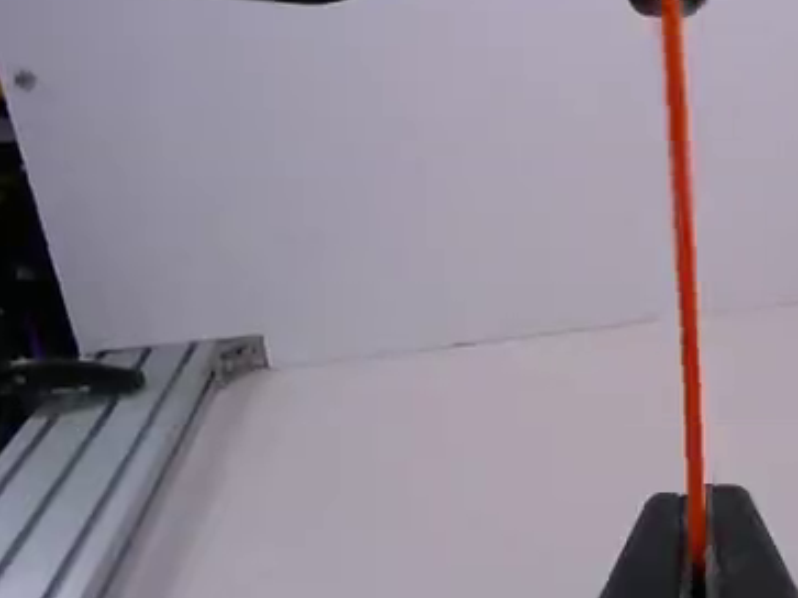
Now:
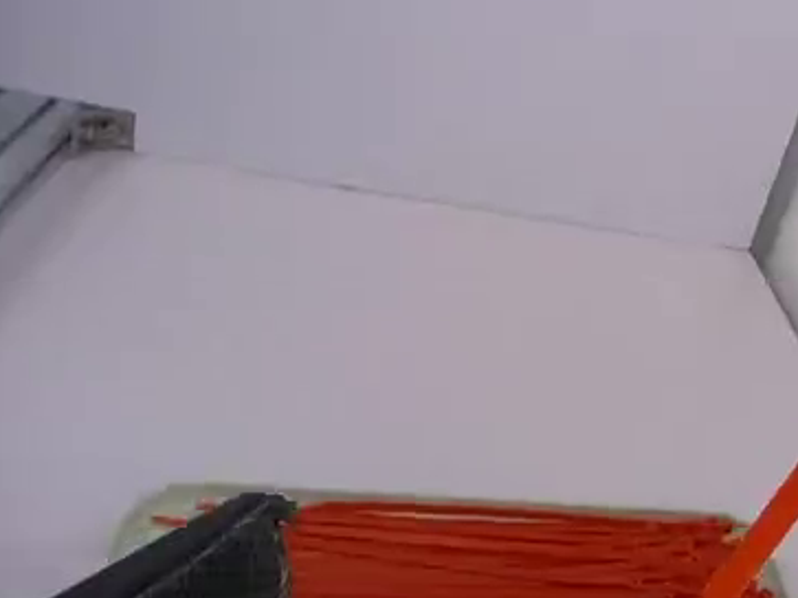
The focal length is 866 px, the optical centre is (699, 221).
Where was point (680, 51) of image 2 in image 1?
[722, 130]
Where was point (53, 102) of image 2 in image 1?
[194, 346]
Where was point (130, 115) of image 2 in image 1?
[259, 337]
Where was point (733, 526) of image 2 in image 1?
out of view
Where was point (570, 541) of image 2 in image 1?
out of view
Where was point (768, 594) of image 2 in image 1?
out of view
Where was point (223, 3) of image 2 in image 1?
[307, 217]
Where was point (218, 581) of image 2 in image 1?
on the gripper
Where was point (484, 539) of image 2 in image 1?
out of view
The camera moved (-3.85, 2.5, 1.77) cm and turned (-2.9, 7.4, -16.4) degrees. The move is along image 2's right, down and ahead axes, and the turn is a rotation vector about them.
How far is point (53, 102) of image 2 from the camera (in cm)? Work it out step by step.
Match in image 1: (194, 346)
Lens distortion: too large to triangulate
Estimated depth ~ 72.7 cm
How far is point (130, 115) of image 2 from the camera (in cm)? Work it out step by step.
Match in image 1: (259, 337)
Lens distortion: small
Corrected for the turn = (259, 337) rotated by (2.9, -7.4, 16.4) degrees = (100, 145)
Disparity in x = 100 - 130 = -30 px
Pixels from centre = 100 - 699 = -599 px
Depth = (focal length * move right - pixels from centre * move ahead) / disparity = (866 * (-3.85) - (-599) * 1.77) / (-30) = (-3334.1 - (-1060.23)) / (-30) = -2273.87 / (-30) = 75.8 cm
